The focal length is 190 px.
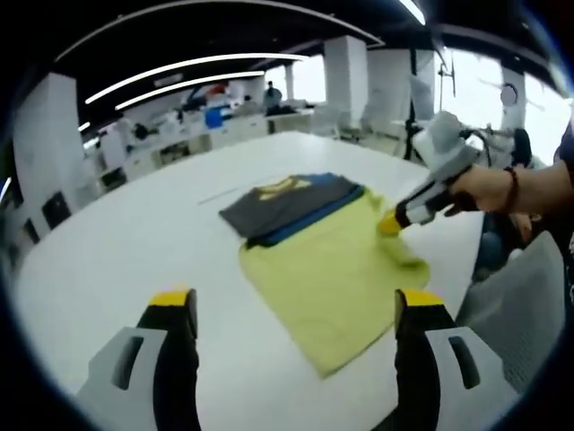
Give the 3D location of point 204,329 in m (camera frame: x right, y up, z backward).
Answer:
(-0.115, -0.152, -0.192)

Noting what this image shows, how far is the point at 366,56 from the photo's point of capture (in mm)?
3254

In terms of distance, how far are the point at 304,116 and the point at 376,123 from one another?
102.53 inches

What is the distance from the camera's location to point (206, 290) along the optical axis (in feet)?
0.803

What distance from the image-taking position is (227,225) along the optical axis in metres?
0.379

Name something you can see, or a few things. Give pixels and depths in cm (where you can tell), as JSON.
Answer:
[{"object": "round white counter", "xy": [116, 260]}, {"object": "soft cotton T-shirt", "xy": [327, 269], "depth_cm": 27.0}]

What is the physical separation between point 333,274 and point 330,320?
2.90 inches

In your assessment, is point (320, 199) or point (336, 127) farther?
point (336, 127)

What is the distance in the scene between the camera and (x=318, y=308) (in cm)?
21.8

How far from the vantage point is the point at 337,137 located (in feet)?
8.797

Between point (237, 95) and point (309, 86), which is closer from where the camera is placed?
point (309, 86)

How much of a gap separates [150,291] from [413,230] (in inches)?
19.51

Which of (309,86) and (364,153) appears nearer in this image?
(364,153)

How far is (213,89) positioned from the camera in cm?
489.7

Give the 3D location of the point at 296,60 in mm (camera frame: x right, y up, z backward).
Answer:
(66, 4750, -4675)

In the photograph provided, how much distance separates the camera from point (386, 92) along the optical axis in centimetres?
363.0

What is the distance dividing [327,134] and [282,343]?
283.6 cm

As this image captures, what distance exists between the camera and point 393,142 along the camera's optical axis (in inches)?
150.11
